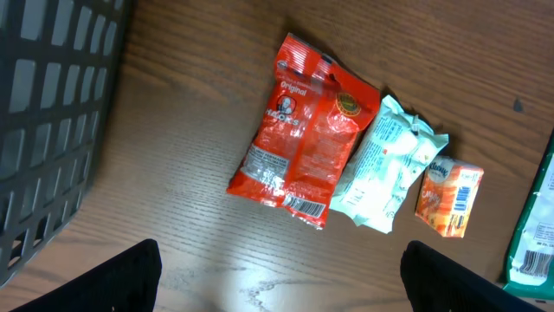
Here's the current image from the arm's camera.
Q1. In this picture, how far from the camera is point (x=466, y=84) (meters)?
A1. 0.300 meters

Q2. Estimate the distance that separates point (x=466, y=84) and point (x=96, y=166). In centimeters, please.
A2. 40.0 centimeters

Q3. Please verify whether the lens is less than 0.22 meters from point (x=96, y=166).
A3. Nope

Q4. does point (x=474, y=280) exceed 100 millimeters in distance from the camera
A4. Nope

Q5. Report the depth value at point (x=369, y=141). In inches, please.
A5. 11.2 inches

